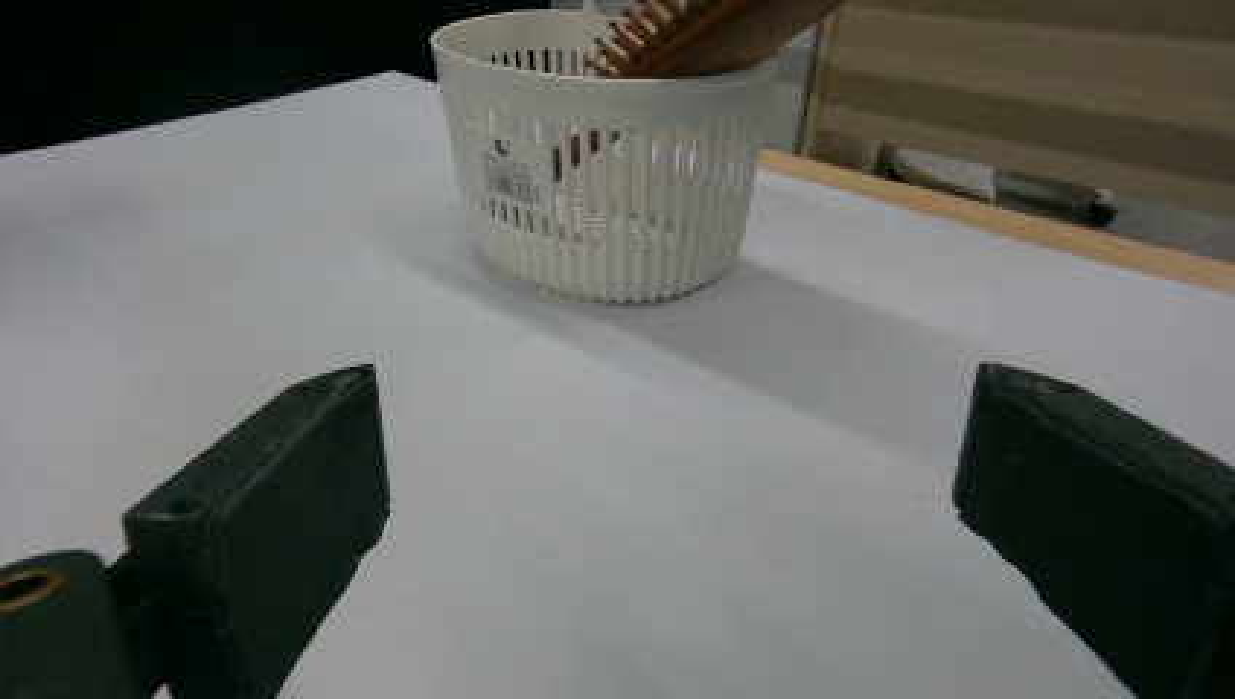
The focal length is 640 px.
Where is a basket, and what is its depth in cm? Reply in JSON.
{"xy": [604, 164], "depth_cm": 24.6}
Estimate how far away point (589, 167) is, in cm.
24.8
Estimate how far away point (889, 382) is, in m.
0.25
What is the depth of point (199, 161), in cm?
43.5
